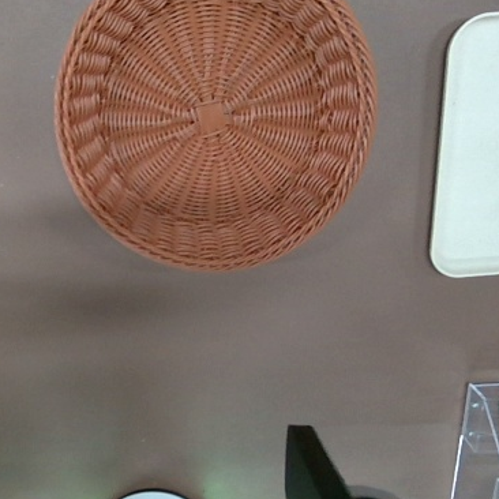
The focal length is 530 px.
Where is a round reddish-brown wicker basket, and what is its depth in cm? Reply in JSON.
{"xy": [217, 89], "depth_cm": 51.4}
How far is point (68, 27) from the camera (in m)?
0.508
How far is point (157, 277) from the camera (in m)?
0.596
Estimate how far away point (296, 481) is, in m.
0.135
